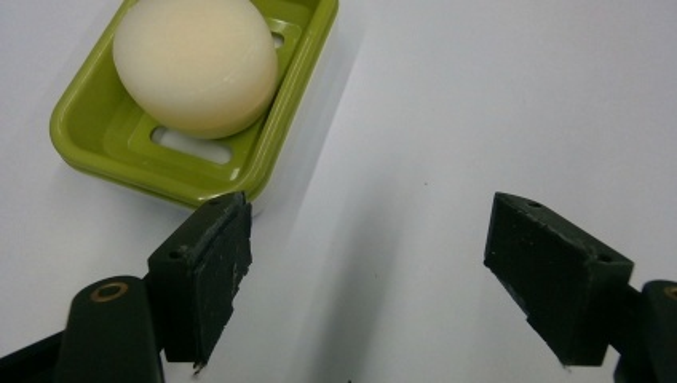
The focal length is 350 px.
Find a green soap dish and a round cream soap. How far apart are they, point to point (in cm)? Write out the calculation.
Green soap dish: pixel (85, 144), depth ≈ 14.7 cm
Round cream soap: pixel (198, 64), depth ≈ 13.7 cm
Difference in the image plane ≈ 6.1 cm
Depth difference = 14.7 - 13.7 = 1.0 cm
Total distance = √(difference in the image plane² + depth difference²) = √(6.1² + 1.0²) = 6.2 cm
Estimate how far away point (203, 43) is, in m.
0.139
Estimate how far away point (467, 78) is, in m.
0.193
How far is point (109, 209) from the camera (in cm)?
16.4
